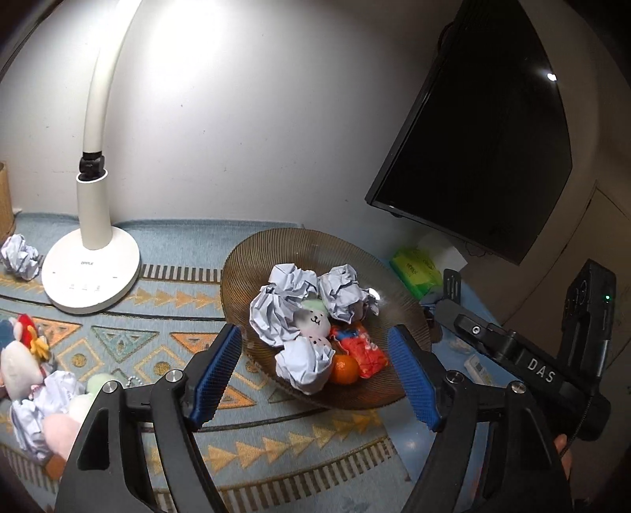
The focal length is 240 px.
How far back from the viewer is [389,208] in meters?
0.326

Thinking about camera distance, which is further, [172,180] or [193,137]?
[172,180]

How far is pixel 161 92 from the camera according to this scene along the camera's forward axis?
20.6 cm

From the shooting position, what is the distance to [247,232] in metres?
0.390

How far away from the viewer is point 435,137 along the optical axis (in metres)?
0.263

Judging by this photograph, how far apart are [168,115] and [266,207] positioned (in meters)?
0.214

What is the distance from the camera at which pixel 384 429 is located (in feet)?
0.760

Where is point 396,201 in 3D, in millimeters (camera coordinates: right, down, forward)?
(117, -87, 319)

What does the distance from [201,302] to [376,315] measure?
0.791 feet

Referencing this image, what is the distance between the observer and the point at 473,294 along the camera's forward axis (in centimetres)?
46.0

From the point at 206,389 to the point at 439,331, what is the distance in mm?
470

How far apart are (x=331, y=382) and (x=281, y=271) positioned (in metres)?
0.149

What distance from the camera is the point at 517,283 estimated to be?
964mm

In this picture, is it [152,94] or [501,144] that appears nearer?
[152,94]

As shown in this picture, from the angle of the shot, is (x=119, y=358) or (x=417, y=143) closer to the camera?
(x=119, y=358)

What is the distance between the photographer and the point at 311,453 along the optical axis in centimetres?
18.6

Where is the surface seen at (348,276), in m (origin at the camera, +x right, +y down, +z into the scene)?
(0.049, 0.017, 0.328)
